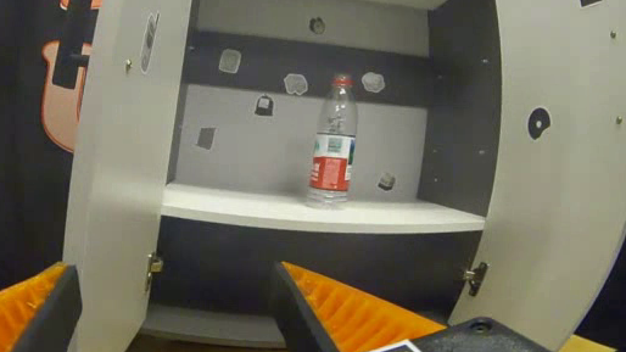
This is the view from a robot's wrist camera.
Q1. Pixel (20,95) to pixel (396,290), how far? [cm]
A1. 100.8 centimetres.

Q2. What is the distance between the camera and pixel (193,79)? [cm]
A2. 69.2 centimetres.

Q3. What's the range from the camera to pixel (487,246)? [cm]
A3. 53.4 centimetres.

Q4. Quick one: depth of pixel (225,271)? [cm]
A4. 72.1 centimetres.

